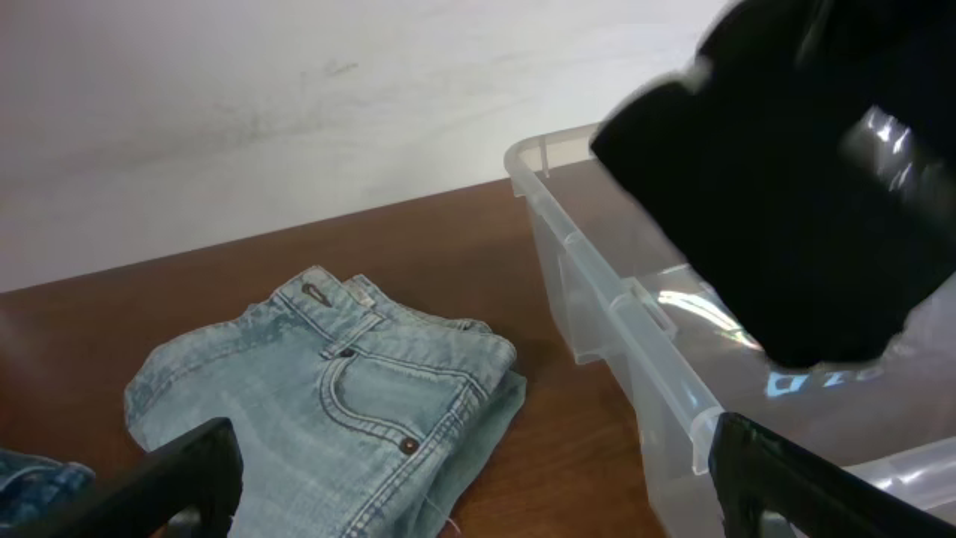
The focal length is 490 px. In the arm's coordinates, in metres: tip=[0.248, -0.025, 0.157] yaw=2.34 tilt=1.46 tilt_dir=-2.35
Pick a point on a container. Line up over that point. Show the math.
Container: pixel (643, 316)
Spot straight below the gripper: below the image
Error right in the image ≈ 0.057 m
Error up in the image ≈ 0.086 m
Image right, in the arm's axes = (cos(yaw), sin(yaw)) = (cos(2.34), sin(2.34)) = (-0.696, 0.718)
Image up, in the arm's axes = (-sin(yaw), cos(yaw)) = (-0.718, -0.696)
Move = error right × image right + error up × image up = 0.057 × (-0.696, 0.718) + 0.086 × (-0.718, -0.696) = (-0.101, -0.019) m
New position = tip + move = (0.248, -0.025) + (-0.101, -0.019) = (0.147, -0.044) m
Distance to move = √((-0.101)² + (-0.019)²) = 0.103 m
Lined up before moving (within 0.02 m)? 0.103 ≥ 0.02, so no
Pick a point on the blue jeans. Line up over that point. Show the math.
Blue jeans: pixel (366, 390)
Spot straight below the gripper: below the image
Error right in the image ≈ -0.092 m
Error up in the image ≈ 0.151 m
Image right, in the arm's axes = (cos(yaw), sin(yaw)) = (cos(2.34), sin(2.34)) = (-0.696, 0.718)
Image up, in the arm's axes = (-sin(yaw), cos(yaw)) = (-0.718, -0.696)
Move = error right × image right + error up × image up = -0.092 × (-0.696, 0.718) + 0.151 × (-0.718, -0.696) = (-0.044, -0.171) m
New position = tip + move = (0.248, -0.025) + (-0.044, -0.171) = (0.204, -0.196) m
Distance to move = √((-0.044)² + (-0.171)²) = 0.177 m
Lined up before moving (within 0.02 m)? 0.177 ≥ 0.02, so no
